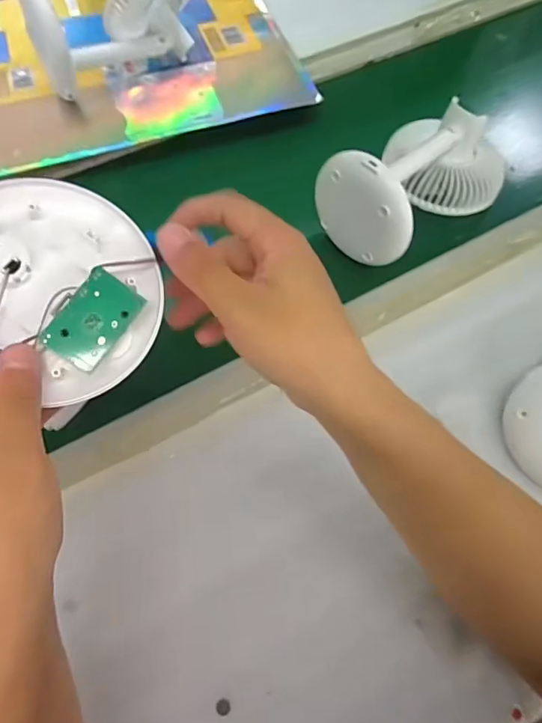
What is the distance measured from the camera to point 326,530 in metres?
0.383

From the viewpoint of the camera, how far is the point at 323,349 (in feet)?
0.729

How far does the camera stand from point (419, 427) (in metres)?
0.248

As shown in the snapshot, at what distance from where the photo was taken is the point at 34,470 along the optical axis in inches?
7.65

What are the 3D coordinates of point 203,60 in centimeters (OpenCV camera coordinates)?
(-8.8, -38.9, 59.9)

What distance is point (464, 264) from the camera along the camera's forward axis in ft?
1.524

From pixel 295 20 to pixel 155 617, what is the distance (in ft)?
3.046

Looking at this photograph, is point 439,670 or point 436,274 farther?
point 436,274

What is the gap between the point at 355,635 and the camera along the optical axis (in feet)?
1.158

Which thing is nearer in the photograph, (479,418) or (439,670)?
(439,670)

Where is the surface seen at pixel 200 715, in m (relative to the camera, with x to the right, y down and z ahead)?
(-0.051, 0.255, 0.334)

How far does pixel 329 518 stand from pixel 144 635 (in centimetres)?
16.7

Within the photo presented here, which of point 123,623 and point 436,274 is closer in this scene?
point 123,623

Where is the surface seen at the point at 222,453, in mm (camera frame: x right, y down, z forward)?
(-42, 81, 405)

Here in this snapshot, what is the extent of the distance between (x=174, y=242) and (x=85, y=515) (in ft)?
0.807

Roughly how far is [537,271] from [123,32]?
0.535m

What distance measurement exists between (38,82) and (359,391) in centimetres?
58.9

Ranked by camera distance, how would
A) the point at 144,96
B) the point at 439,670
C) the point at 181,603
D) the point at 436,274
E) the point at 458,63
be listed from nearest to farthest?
the point at 439,670 < the point at 181,603 < the point at 436,274 < the point at 144,96 < the point at 458,63

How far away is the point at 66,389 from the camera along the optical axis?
22.8 centimetres

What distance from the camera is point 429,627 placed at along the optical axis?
1.099ft

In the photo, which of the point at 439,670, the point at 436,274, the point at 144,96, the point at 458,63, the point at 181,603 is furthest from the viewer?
the point at 458,63

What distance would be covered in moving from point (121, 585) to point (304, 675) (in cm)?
15.4

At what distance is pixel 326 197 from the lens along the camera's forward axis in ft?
1.476
